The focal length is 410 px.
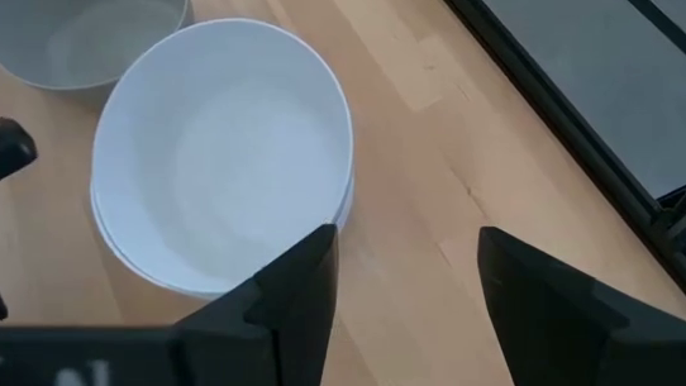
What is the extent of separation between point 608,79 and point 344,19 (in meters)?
1.352

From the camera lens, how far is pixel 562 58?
1.394 m

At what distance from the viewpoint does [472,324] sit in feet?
0.993

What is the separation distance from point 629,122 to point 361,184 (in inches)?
53.85

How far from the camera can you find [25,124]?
368 millimetres

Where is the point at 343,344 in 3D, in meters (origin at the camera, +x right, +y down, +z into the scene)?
(0.001, 0.111, 0.302)

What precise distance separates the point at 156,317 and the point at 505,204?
0.284 m

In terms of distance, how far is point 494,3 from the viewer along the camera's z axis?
58.43 inches

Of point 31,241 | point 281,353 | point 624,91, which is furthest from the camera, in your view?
point 624,91

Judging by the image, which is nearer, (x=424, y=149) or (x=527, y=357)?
(x=527, y=357)

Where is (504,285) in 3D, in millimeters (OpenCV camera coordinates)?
(35, 20, 87)

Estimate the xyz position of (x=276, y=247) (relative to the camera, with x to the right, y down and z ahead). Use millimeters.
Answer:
(-36, 30, 230)

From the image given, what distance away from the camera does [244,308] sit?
67mm

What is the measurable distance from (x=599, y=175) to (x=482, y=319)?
0.155 m

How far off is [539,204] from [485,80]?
124 millimetres

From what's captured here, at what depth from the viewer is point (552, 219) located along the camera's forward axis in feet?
1.068

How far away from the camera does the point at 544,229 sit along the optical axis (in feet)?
1.060

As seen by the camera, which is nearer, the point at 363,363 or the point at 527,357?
the point at 527,357

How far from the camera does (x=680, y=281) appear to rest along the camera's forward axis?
0.984ft

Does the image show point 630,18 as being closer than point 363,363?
No

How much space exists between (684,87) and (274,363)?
1787 millimetres

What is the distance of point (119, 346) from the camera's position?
0.121 ft

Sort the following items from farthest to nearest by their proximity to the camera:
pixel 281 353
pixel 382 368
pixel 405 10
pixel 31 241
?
pixel 405 10
pixel 31 241
pixel 382 368
pixel 281 353
